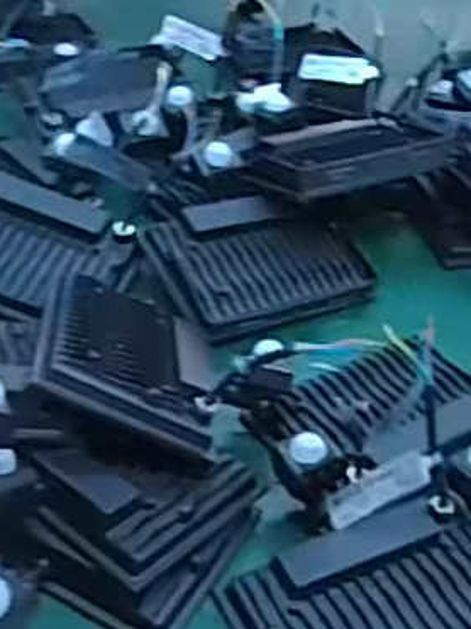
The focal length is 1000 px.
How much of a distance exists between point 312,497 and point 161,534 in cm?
11.5

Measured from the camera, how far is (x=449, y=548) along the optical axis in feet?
2.19

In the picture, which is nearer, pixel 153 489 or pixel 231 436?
pixel 153 489

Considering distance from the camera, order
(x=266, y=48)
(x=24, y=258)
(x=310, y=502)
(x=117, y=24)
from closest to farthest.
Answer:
(x=310, y=502) < (x=24, y=258) < (x=266, y=48) < (x=117, y=24)

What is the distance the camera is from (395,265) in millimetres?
1040

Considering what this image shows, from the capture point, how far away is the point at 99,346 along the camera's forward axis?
66.1cm

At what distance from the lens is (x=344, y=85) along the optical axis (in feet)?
3.36

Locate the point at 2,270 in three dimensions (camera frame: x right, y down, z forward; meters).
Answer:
(-0.195, -0.037, 0.839)

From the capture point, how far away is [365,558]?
2.143ft

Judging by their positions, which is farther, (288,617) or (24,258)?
(24,258)

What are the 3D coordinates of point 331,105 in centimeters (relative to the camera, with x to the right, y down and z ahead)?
(9.9, -21.6, 102.2)

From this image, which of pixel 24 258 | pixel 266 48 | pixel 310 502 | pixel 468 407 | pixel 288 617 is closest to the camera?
pixel 288 617

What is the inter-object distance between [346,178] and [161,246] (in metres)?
0.17

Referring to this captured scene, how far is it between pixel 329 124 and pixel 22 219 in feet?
1.11

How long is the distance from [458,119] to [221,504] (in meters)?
0.54

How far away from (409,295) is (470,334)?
74 mm

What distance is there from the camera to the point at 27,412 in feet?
2.06

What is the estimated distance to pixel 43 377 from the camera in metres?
0.62

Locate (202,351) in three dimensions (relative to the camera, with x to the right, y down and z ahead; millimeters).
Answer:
(-24, 27, 739)

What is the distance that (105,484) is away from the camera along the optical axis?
2.014 feet

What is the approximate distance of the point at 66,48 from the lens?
1097 millimetres

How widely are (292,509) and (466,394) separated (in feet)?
0.55
